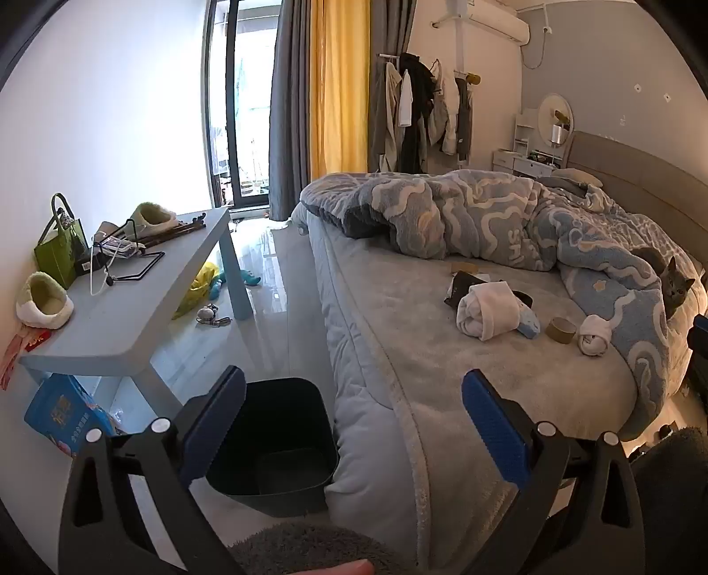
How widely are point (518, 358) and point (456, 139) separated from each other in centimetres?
211.9

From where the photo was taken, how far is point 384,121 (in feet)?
5.321

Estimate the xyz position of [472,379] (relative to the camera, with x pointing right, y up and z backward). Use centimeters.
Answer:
(4.8, -3.4, -9.6)

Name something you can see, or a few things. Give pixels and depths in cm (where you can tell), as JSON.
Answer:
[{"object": "green bag", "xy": [60, 252]}, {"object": "low grey table", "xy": [128, 301], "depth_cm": 38.5}, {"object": "dark bin", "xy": [279, 447], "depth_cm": 58.3}]

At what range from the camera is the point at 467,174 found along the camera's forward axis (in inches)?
23.40

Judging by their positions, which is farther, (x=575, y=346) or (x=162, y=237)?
(x=162, y=237)

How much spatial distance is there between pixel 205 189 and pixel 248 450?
2149 millimetres

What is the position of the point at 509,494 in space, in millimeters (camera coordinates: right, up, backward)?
(155, -198, -179)

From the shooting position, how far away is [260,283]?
4.259 feet

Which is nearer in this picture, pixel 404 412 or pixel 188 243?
pixel 404 412

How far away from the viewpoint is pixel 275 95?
4.997 ft

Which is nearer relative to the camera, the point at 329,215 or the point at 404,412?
the point at 404,412

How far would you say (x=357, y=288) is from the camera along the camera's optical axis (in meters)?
0.462

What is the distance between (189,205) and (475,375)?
2.086 m

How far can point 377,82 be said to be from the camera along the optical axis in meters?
1.518

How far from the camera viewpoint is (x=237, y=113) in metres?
1.818

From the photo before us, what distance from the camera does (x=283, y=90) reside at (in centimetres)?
150.0

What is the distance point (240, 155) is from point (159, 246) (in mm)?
1886
